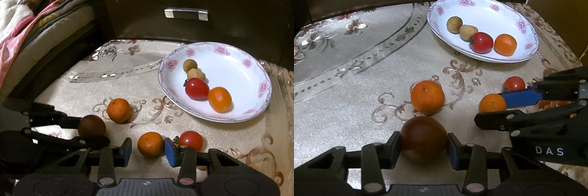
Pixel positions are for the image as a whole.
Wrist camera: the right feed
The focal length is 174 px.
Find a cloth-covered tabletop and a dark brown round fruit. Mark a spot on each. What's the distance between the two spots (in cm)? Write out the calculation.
Cloth-covered tabletop: pixel (329, 78), depth ≈ 20.3 cm
Dark brown round fruit: pixel (423, 138), depth ≈ 12.5 cm
Difference across the image ≈ 13.5 cm
Depth difference = 20.3 − 12.5 = 7.8 cm
Total distance = √(difference across the image² + depth difference²) = √(13.5² + 7.8²) = 15.6 cm
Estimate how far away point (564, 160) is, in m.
0.067
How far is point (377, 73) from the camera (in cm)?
21.3
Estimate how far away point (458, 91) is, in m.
0.205
